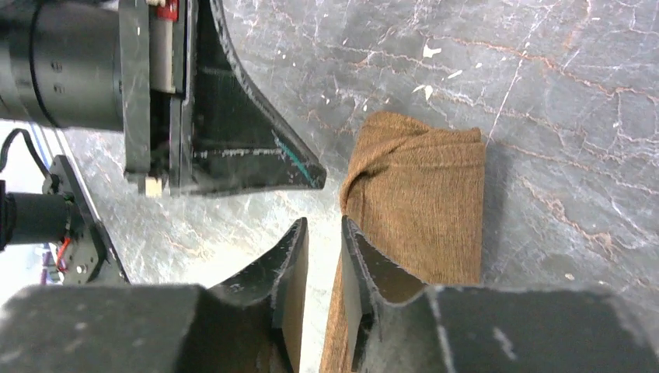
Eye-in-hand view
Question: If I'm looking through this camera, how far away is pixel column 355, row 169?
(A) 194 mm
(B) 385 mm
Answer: (A)

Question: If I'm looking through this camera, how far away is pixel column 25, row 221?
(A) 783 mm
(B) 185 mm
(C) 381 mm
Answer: (C)

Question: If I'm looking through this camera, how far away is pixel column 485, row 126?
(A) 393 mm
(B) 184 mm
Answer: (B)

